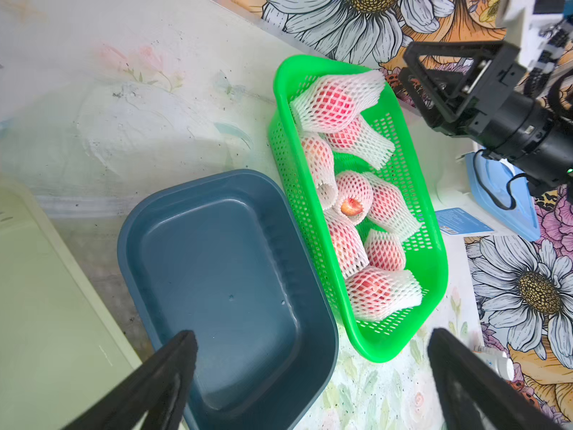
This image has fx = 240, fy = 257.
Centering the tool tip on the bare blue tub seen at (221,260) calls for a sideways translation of 112 mm left.
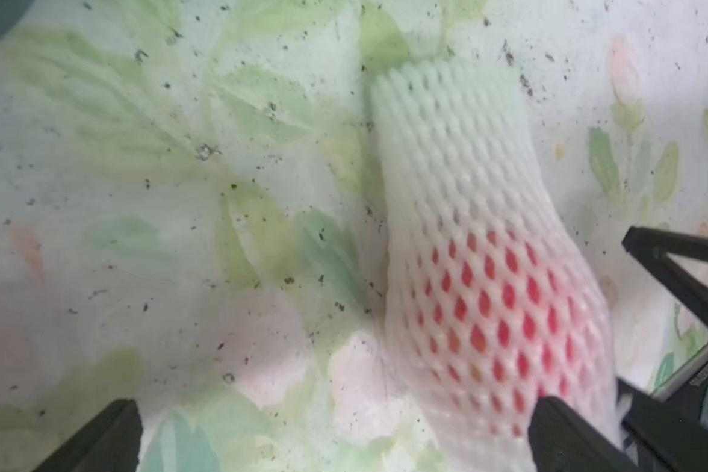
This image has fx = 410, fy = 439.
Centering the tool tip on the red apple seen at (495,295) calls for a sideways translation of 51 mm right.
